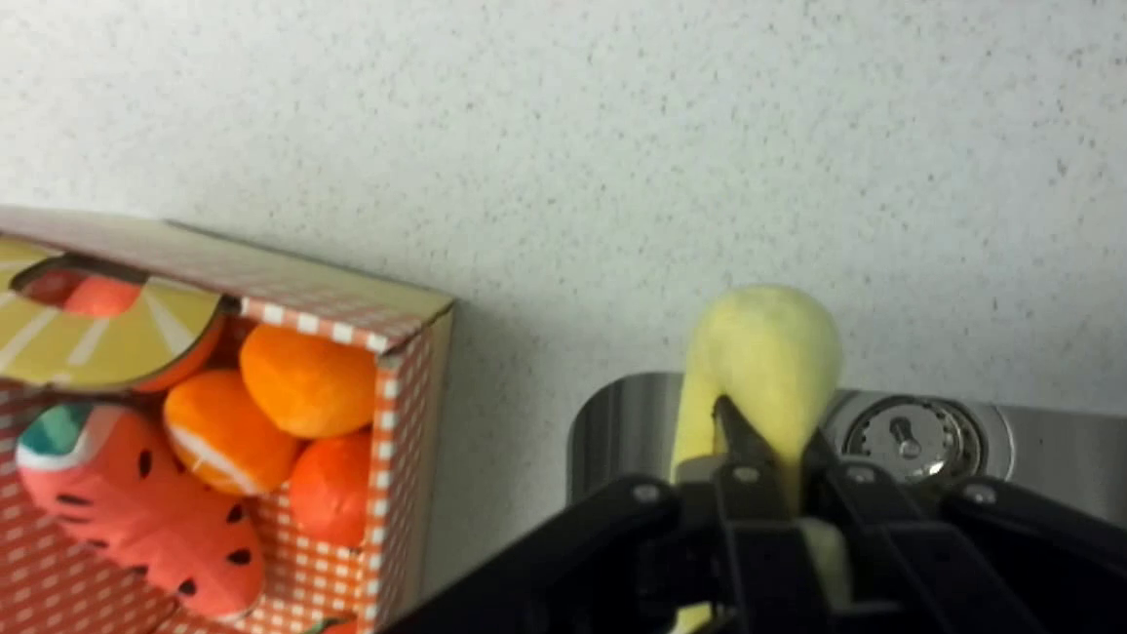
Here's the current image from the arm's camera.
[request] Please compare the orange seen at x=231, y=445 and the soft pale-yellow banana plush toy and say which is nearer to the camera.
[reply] Should be the soft pale-yellow banana plush toy.
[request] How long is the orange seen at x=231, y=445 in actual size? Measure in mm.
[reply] Approximately 56 mm.
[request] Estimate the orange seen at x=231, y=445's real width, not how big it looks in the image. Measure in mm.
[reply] It measures about 36 mm.
